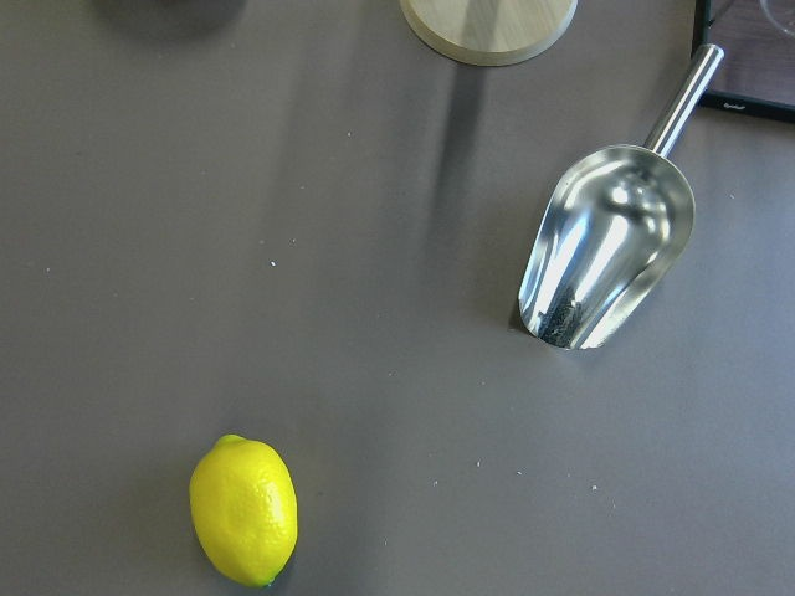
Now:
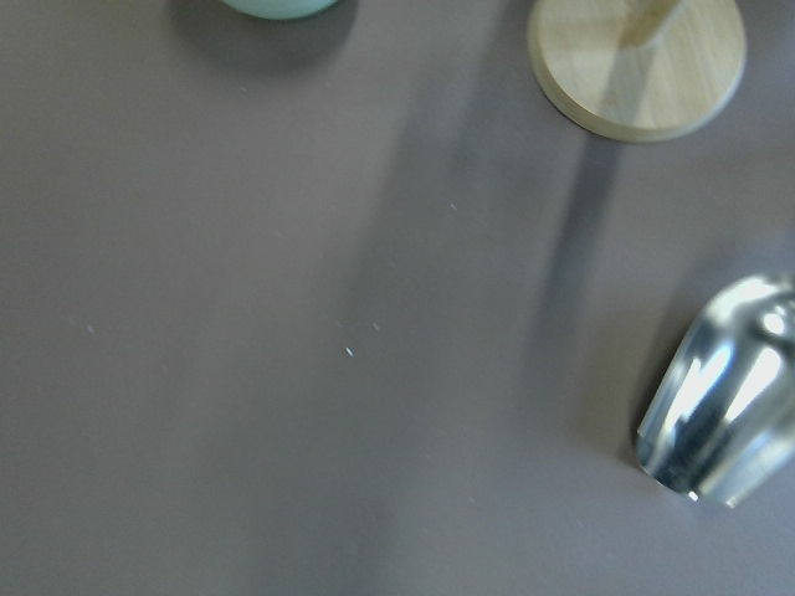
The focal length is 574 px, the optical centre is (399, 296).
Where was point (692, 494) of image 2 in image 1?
[571, 346]
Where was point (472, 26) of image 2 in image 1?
out of view
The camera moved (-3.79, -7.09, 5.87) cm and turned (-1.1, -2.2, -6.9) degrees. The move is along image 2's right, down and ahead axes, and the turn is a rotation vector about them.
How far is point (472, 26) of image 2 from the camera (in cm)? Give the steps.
Same point in image 1: out of view, so can't triangulate
Depth by eye ≈ 36.7 cm
